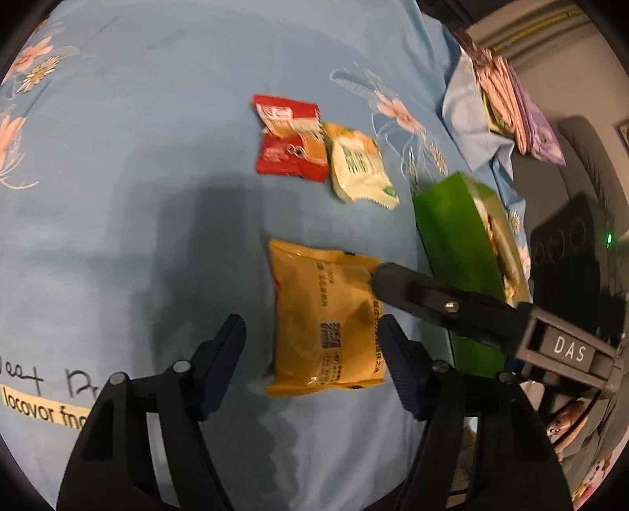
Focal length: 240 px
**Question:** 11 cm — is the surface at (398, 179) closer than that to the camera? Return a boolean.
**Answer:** false

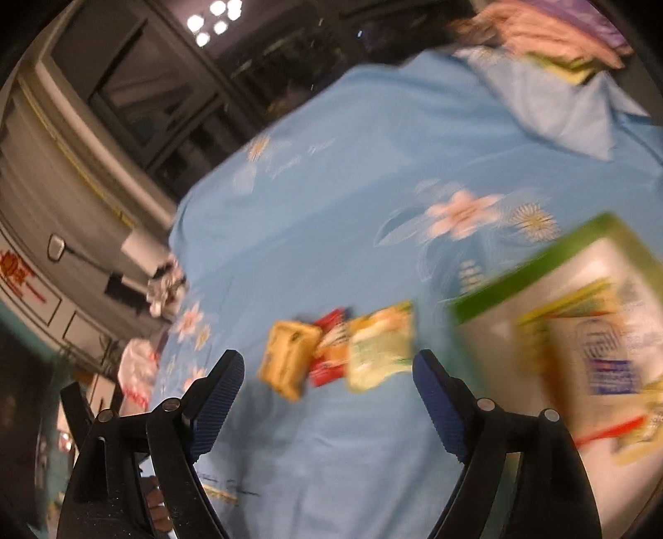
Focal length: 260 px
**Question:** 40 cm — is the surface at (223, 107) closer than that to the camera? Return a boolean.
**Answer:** false

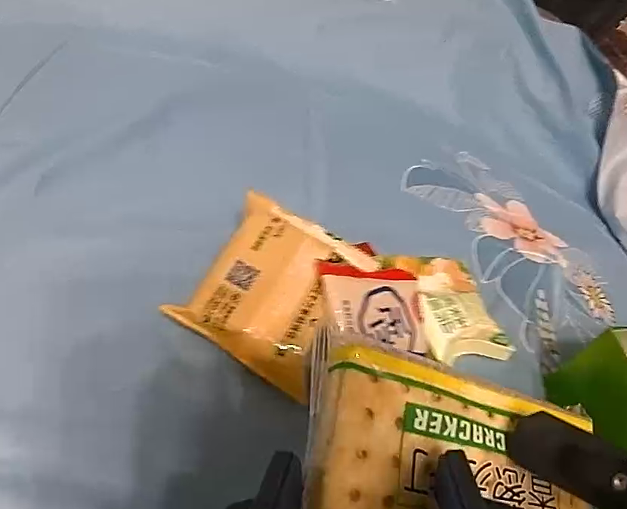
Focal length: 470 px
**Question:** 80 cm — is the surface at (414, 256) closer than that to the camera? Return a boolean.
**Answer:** true

